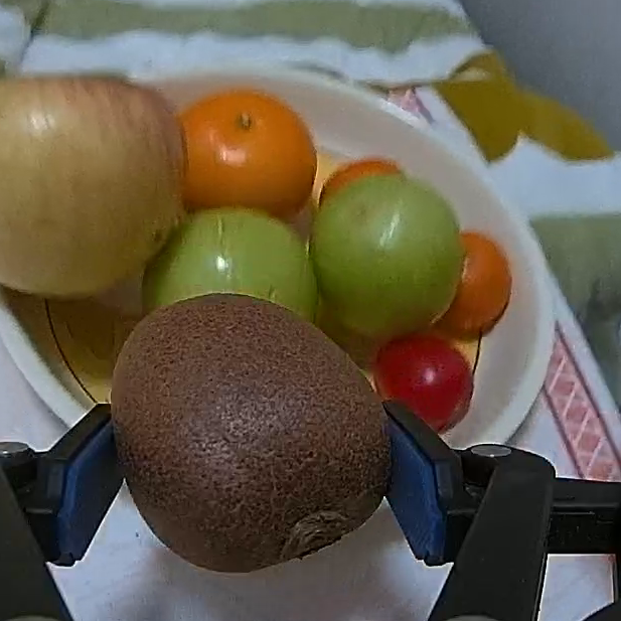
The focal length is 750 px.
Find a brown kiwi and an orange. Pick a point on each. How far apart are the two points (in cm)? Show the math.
Brown kiwi: pixel (250, 431), depth ≈ 12.2 cm
Orange: pixel (250, 150), depth ≈ 26.6 cm
Difference across the image ≈ 6.5 cm
Depth difference = 26.6 - 12.2 = 14.4 cm
Straight-line distance = √(difference across the image² + depth difference²) = √(6.5² + 14.4²) = 15.8 cm
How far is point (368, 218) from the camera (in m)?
0.23
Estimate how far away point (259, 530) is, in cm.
12.0
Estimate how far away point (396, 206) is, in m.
0.23
